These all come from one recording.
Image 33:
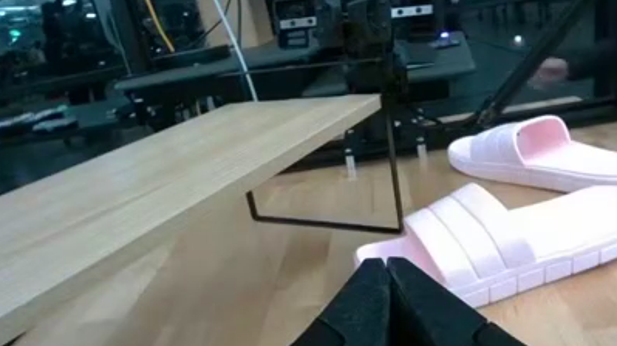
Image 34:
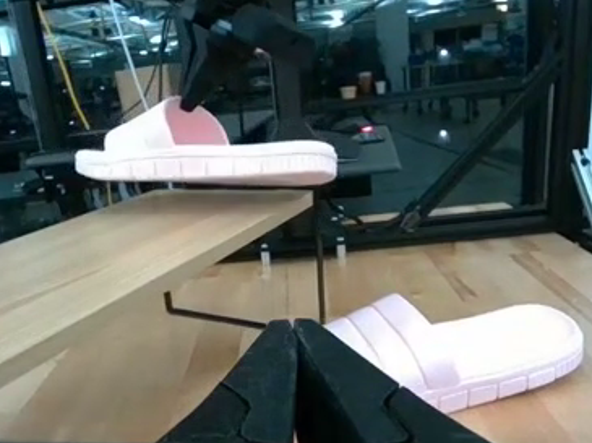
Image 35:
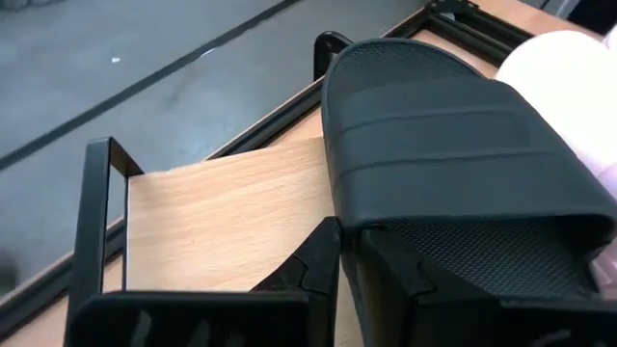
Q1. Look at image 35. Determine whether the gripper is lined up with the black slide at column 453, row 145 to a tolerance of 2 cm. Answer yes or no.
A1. no

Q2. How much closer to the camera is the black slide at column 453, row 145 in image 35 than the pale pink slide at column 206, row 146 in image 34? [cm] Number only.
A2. 33.5

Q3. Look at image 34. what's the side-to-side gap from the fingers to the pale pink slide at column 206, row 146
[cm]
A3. 4.4 to the left

